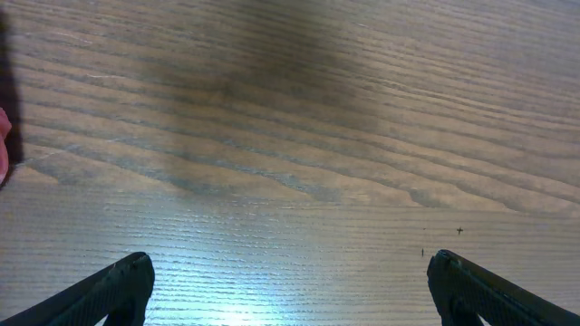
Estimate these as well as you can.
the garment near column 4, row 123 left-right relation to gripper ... Left.
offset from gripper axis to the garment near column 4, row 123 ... Left 16.0 cm, up 2.0 cm.
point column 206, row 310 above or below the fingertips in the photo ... Below.
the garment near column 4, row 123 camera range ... 16.3 cm.
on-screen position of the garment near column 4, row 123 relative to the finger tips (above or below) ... Above.
